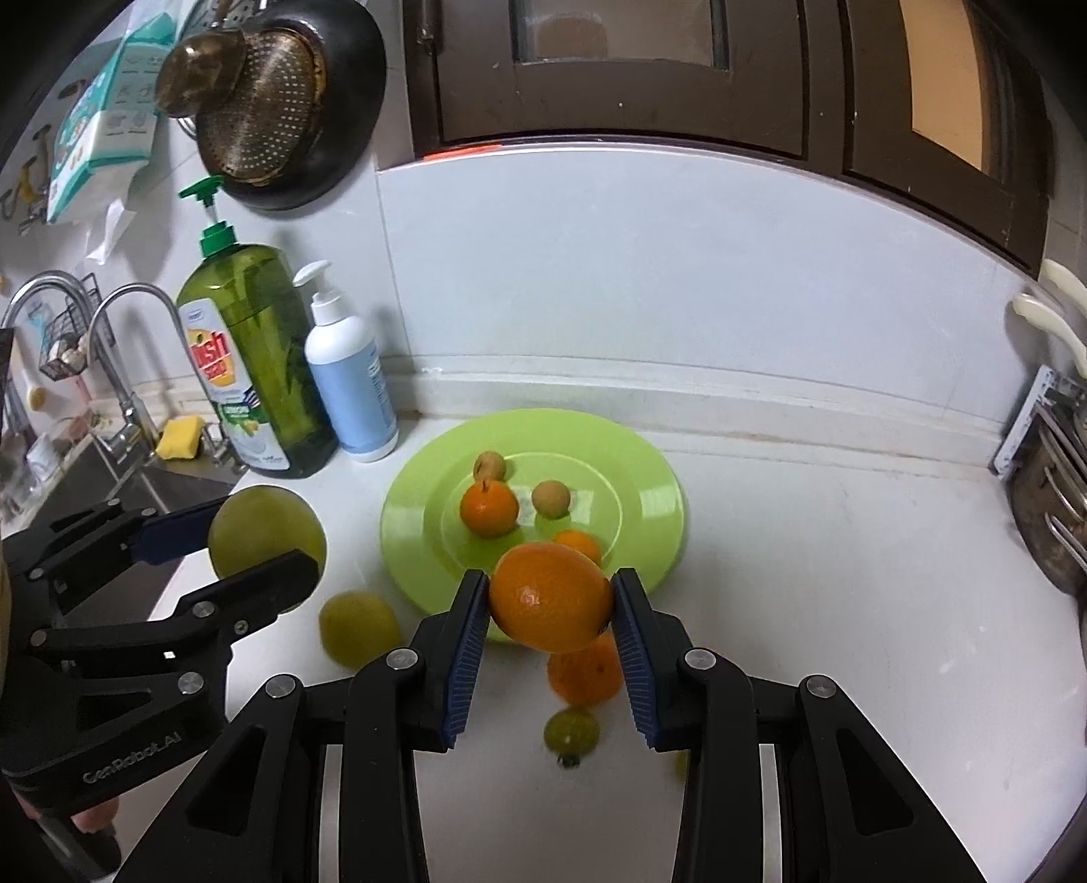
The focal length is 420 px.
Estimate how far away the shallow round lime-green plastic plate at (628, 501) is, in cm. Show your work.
Real span ≈ 22.0 cm
Edge pixels: (381, 520), (679, 491)
Span in pixels = √((679 − 381)² + (520 − 491)²) = 299 px
Depth = focal length × real span / span in pixels = 420 × 22.0 / 299 = 30.9 cm
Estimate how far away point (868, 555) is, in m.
0.259
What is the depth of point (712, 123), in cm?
25.0
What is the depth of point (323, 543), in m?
0.141
